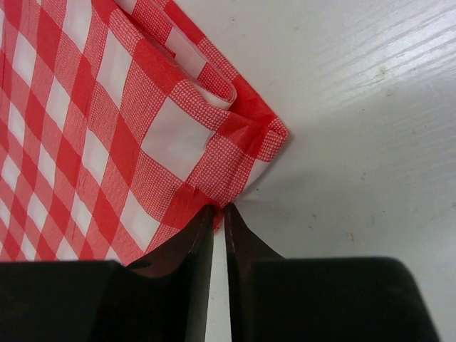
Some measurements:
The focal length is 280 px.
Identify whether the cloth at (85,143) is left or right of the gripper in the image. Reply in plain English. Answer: The answer is left.
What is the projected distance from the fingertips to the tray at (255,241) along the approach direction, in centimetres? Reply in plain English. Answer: The camera can't see the tray from here.
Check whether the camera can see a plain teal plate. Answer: No.
